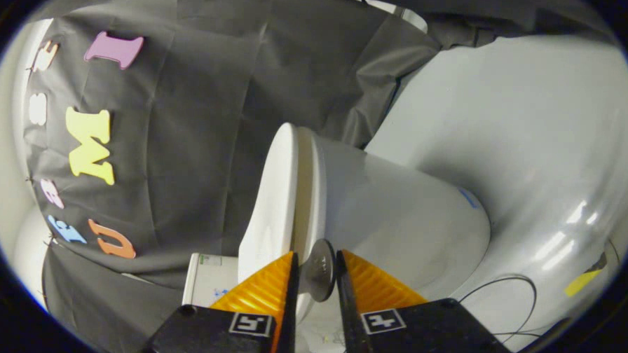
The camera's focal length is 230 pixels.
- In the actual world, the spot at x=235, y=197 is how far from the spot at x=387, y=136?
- Estimated: 74.3 centimeters.
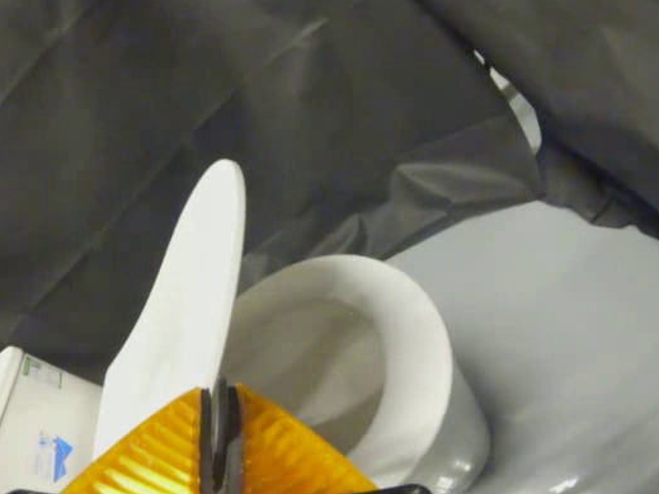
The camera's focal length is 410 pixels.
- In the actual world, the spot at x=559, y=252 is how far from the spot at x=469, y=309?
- Estimated: 22.5 centimeters.
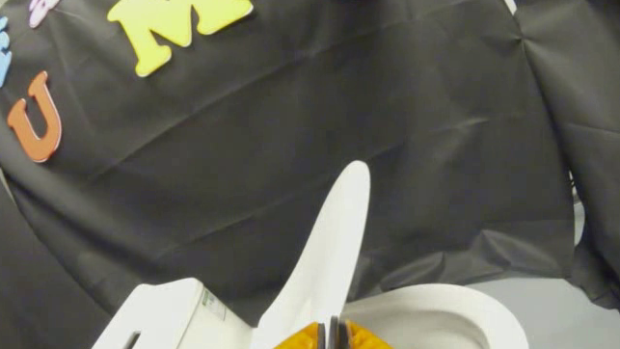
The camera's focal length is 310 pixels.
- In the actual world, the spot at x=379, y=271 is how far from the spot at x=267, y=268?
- Estimated: 41.5 centimeters.
